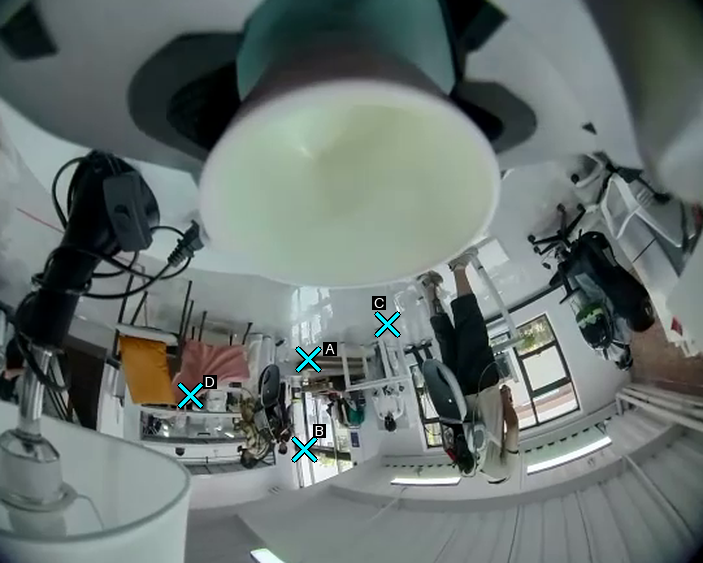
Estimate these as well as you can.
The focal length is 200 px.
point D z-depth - 114 centimetres
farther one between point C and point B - point B
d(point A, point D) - 272 centimetres
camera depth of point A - 375 centimetres
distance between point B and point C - 521 centimetres
